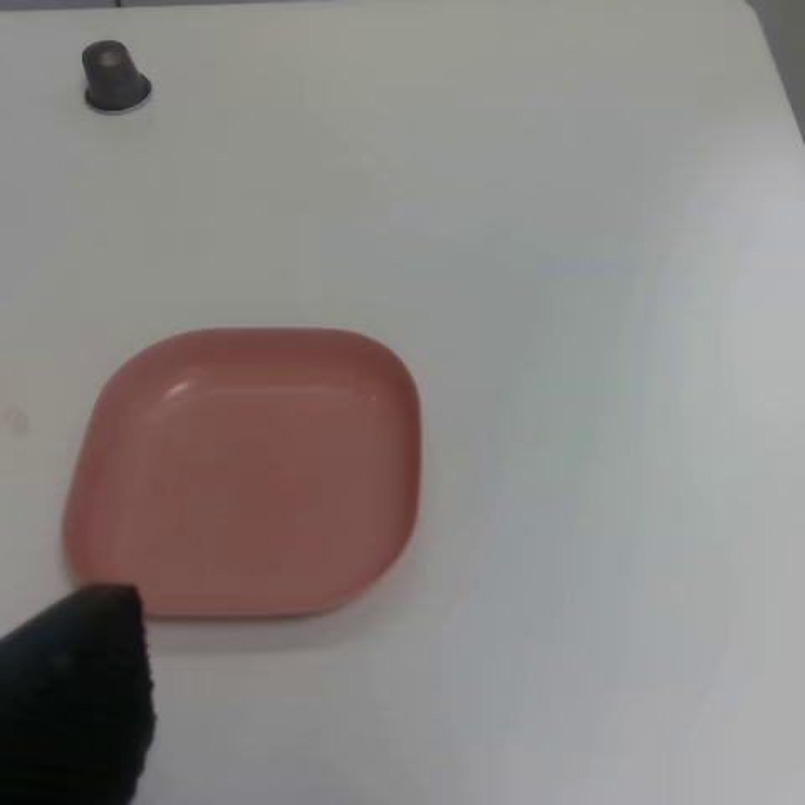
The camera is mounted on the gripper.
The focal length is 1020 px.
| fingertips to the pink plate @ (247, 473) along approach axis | 284 millimetres |
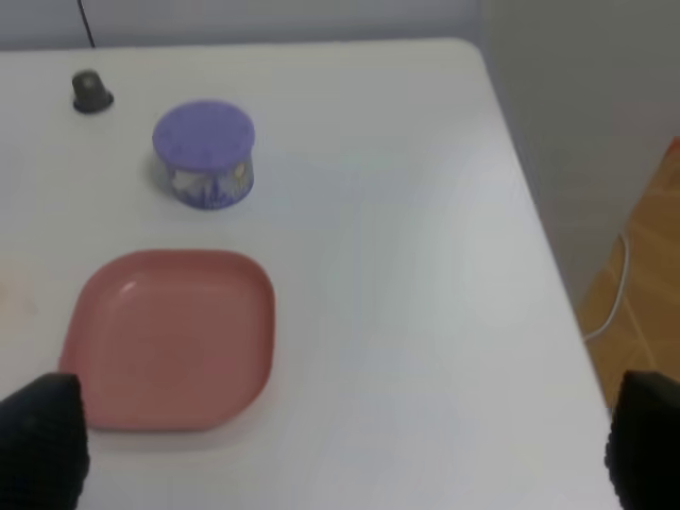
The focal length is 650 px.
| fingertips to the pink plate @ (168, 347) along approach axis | 285 millimetres |
